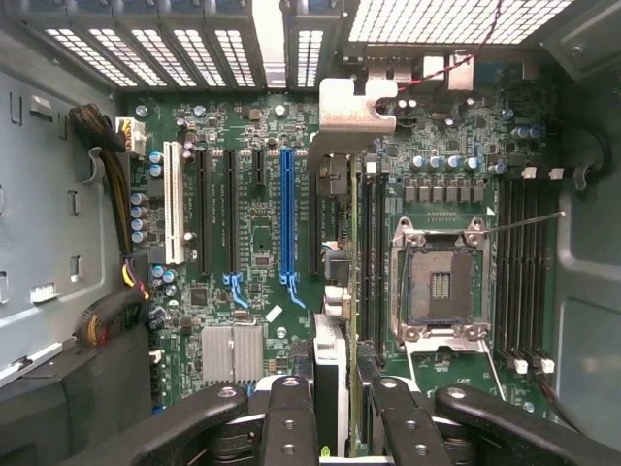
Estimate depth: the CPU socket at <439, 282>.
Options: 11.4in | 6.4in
11.4in
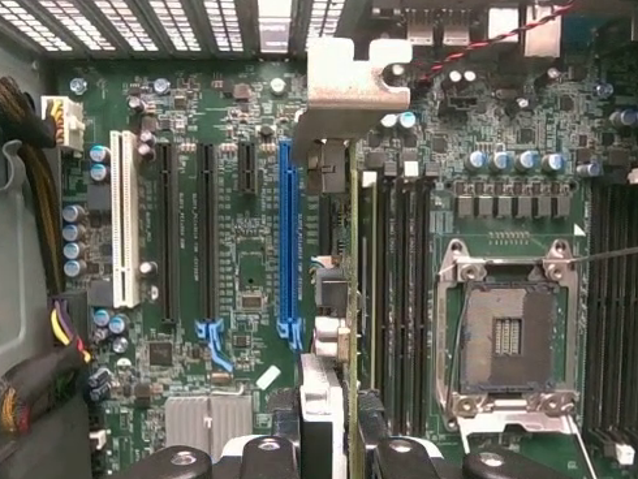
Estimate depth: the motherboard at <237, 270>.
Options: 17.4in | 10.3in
10.3in
